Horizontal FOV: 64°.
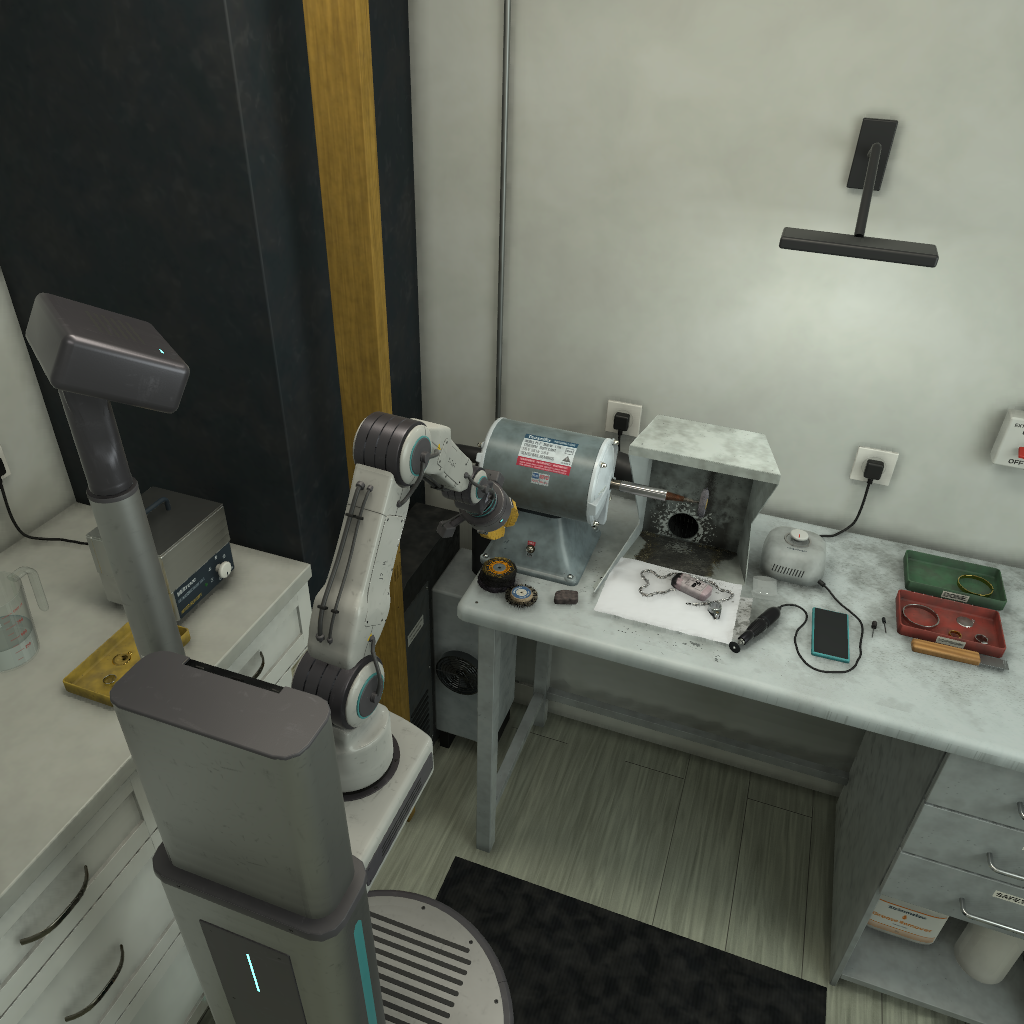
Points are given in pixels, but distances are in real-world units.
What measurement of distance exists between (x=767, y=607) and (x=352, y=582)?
0.94 meters

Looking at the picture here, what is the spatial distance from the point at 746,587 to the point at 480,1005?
99.9 cm

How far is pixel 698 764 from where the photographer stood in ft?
8.04

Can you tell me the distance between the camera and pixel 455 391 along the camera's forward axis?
2.10 meters

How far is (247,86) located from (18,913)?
4.147 feet

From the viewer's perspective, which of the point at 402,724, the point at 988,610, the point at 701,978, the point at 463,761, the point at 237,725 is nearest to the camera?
the point at 237,725

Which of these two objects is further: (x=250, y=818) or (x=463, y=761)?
(x=463, y=761)

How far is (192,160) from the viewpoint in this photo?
1326 millimetres

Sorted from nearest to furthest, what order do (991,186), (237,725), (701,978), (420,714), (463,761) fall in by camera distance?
(237,725), (991,186), (701,978), (420,714), (463,761)

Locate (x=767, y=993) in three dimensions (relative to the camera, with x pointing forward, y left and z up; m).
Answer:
(1.907, -0.595, -1.121)

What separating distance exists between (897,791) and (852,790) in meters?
0.48

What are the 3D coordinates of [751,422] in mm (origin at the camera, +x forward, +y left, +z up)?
(1869, -547, 204)

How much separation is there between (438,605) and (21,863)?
113.6 centimetres

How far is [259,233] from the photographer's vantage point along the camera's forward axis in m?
1.36

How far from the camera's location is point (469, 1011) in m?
1.62

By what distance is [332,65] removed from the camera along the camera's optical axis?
1233mm

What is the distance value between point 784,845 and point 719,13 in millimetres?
1995

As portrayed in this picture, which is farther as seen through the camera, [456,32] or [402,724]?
[456,32]

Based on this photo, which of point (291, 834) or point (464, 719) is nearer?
point (291, 834)

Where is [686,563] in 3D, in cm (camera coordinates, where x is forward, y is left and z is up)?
(178.2, -38.0, -11.2)

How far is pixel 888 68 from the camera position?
143.7 centimetres

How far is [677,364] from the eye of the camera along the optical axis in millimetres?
1857

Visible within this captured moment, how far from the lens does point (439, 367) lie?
2.08 metres
